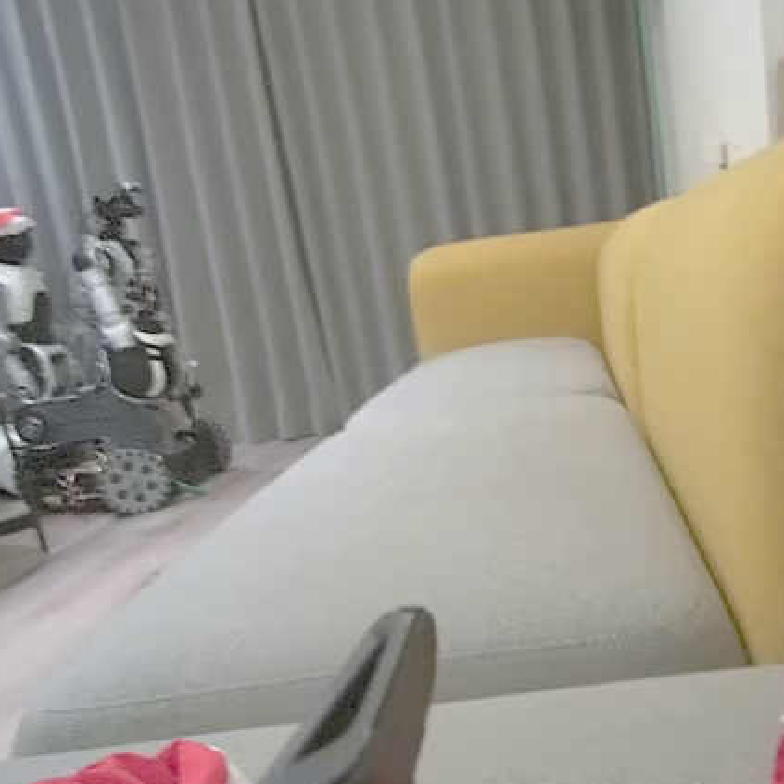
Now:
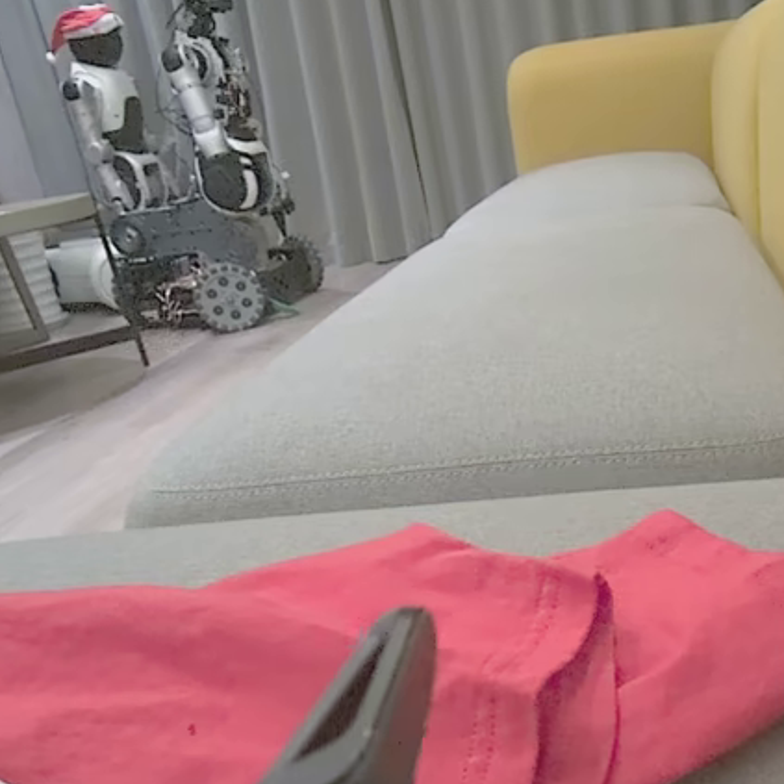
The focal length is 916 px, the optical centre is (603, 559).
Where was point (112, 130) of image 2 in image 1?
[18, 323]
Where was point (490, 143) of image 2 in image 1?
[394, 326]
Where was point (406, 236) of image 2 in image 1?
[314, 413]
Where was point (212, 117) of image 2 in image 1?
[121, 313]
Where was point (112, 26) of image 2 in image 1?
[22, 228]
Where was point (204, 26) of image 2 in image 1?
[115, 230]
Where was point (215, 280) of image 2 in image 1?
[120, 465]
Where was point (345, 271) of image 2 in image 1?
[253, 449]
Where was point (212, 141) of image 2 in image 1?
[120, 335]
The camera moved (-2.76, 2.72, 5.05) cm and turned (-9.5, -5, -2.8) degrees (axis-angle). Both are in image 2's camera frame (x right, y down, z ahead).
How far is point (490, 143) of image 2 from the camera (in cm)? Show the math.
Match in image 1: (394, 326)
Lens distortion: small
Without the rotation = (394, 326) rotated by (9.5, 5, 2.8) degrees = (483, 152)
Shift in y = 152 - 143 = 9 px, too small to triangulate
Depth ≈ 345.4 cm
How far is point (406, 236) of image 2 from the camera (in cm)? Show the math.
Match in image 1: (314, 413)
Lens distortion: small
Without the rotation = (314, 413) rotated by (9.5, 5, 2.8) degrees = (401, 244)
Shift in y = 244 - 236 = 8 px, too small to triangulate
Depth ≈ 361.5 cm
